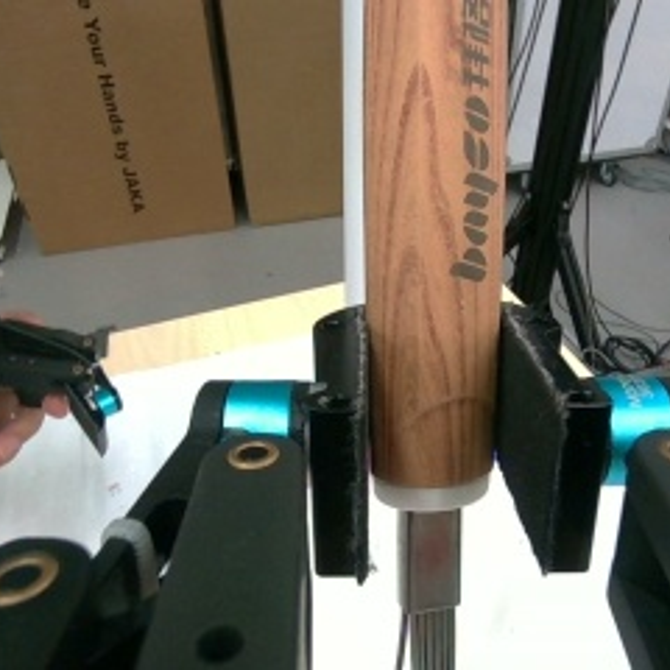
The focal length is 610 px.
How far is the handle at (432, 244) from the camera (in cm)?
9.3
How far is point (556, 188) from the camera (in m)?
1.37
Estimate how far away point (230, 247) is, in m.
2.01
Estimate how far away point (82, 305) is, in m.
1.77
